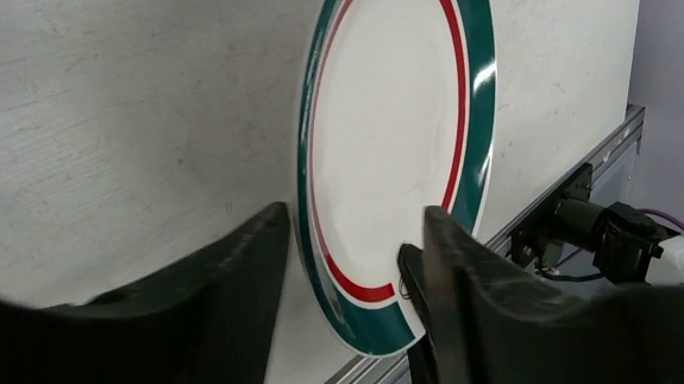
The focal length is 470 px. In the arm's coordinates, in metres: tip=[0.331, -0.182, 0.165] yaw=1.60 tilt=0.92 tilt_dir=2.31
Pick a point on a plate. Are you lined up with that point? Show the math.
Plate: at (399, 111)
Spot straight below the gripper: (166, 126)
Error right in the picture ≈ 0.079 m
Error up in the picture ≈ 0.012 m
Picture right, in the arm's axes = (cos(yaw), sin(yaw)) = (cos(1.60), sin(1.60)) = (-0.029, 1.000)
Picture up, in the arm's axes = (-sin(yaw), cos(yaw)) = (-1.000, -0.029)
Move = error right × picture right + error up × picture up = 0.079 × (-0.029, 1.000) + 0.012 × (-1.000, -0.029) = (-0.014, 0.079) m
Goal = tip + move = (0.331, -0.182) + (-0.014, 0.079) = (0.317, -0.103) m
Distance to move = √((-0.014)² + 0.079²) = 0.080 m
Lined up (within 0.02 m)? 0.080 ≥ 0.02, so no
